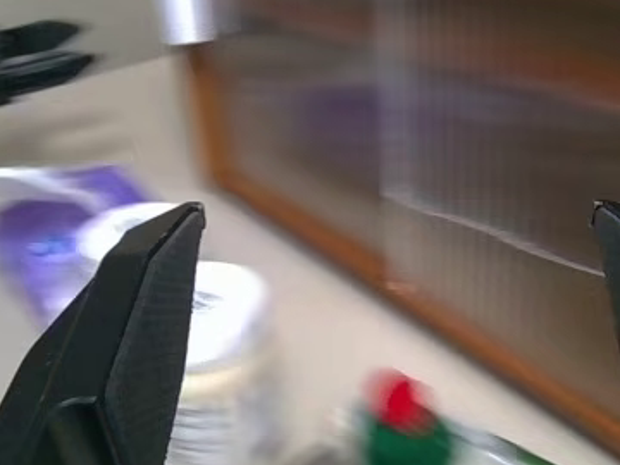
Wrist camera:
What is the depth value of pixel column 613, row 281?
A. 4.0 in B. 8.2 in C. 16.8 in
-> A
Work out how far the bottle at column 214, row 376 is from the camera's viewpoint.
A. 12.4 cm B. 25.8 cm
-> B
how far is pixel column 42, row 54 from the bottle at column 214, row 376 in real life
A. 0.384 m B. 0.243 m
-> A
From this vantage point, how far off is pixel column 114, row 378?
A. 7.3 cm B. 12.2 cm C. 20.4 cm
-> A
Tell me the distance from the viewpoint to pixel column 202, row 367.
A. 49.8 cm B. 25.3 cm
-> B
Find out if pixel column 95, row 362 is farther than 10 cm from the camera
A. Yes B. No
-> B
